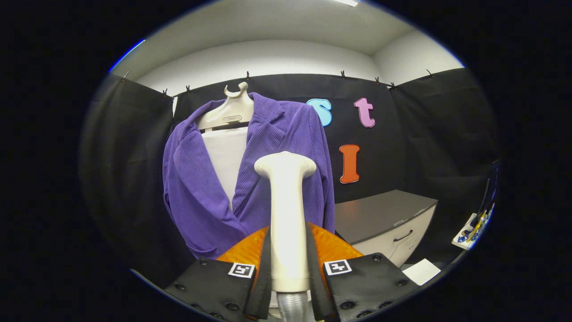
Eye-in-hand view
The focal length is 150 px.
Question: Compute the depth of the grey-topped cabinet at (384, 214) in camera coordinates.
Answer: approx. 45.4 centimeters

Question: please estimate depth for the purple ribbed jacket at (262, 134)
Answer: approx. 31.3 centimeters

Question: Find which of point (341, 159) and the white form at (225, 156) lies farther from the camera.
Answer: point (341, 159)

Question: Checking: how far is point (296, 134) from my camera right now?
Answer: approx. 33.4 centimeters

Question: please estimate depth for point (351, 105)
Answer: approx. 106.1 centimeters

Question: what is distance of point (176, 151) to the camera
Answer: approx. 27.9 centimeters

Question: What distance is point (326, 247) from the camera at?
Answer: approx. 8.6 centimeters

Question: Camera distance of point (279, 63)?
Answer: approx. 107.3 centimeters

